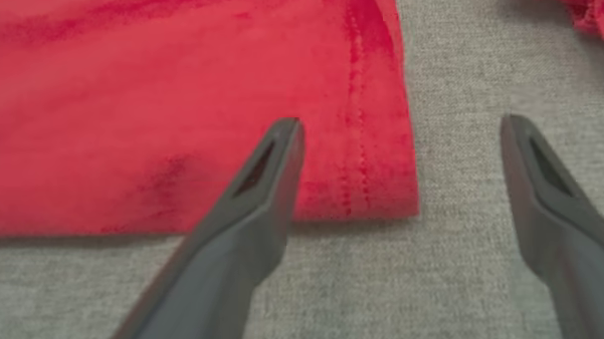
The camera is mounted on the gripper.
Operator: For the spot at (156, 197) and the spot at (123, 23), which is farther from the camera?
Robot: The spot at (123, 23)
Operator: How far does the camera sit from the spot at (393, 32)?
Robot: 15.4 cm
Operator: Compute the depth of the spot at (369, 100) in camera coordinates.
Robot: 14.2 cm
